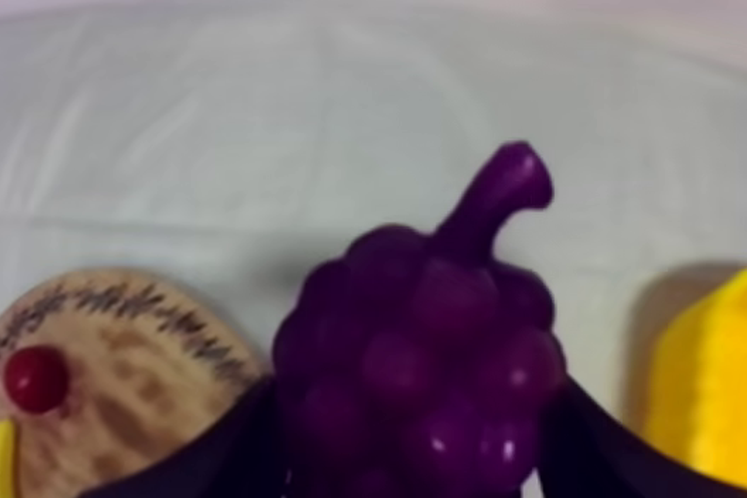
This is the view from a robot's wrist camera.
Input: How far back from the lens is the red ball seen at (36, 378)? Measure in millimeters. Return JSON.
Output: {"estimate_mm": 288}
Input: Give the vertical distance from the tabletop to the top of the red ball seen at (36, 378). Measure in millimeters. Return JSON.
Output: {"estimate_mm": 44}
